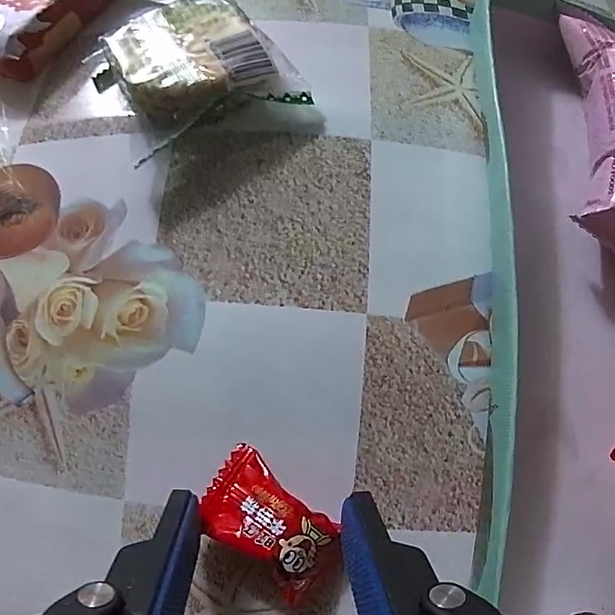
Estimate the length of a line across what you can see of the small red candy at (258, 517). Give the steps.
Real span ≈ 4.0 cm
Endpoints: (215, 477), (322, 576)
Span in pixels = sqrt((322 - 215)^2 + (576 - 477)^2) = 146 px
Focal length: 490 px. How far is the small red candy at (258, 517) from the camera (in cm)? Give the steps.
Depth = focal length * real span / span in pixels = 490 * 4.0 / 146 = 13.4 cm
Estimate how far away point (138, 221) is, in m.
0.15
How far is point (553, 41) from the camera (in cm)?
13.5
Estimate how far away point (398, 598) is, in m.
0.08
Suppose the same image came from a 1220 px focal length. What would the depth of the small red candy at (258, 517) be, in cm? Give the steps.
Depth = focal length * real span / span in pixels = 1220 * 4.0 / 146 = 33.4 cm
